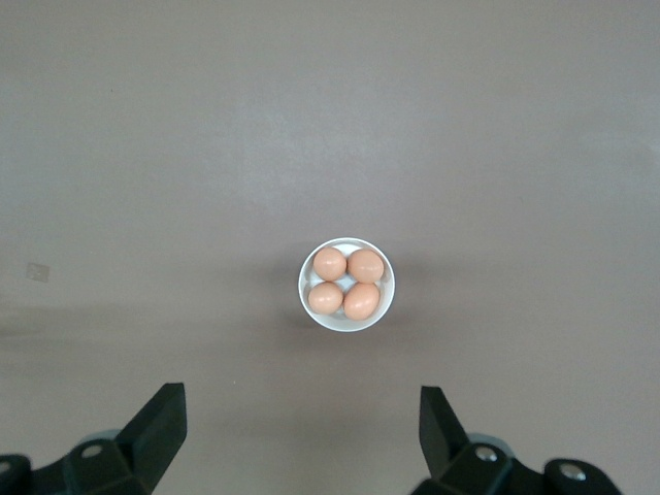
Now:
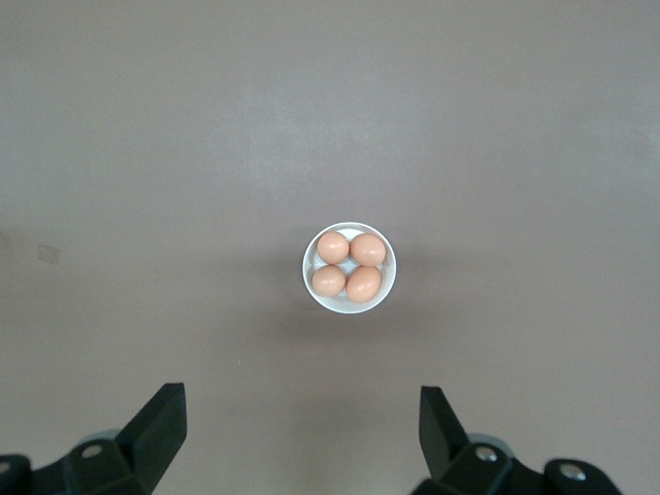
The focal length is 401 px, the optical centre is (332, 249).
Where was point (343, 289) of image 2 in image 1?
[341, 306]
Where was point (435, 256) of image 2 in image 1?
[435, 271]
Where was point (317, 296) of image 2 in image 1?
[313, 314]
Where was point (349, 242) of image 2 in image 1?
[346, 259]
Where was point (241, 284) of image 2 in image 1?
[236, 301]
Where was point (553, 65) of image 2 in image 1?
[551, 76]
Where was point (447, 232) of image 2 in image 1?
[446, 246]
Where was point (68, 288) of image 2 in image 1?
[59, 307]
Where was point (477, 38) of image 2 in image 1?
[475, 50]
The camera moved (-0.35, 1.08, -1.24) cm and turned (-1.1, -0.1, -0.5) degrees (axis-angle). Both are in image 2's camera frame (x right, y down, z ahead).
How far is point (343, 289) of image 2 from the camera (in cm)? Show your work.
Match in image 1: (341, 306)
Lens distortion: small
Corrected for the turn = (341, 306) rotated by (1.1, 0.1, 0.5) degrees = (341, 298)
Shift in y = 298 - 289 = 9 px, too small to triangulate
Estimated depth ≈ 53.9 cm
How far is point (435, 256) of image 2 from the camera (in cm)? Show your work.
Match in image 1: (435, 271)
Lens distortion: small
Corrected for the turn = (435, 271) rotated by (1.1, 0.1, 0.5) degrees = (435, 264)
Shift in y = 264 - 256 = 8 px, too small to triangulate
Estimated depth ≈ 56.5 cm
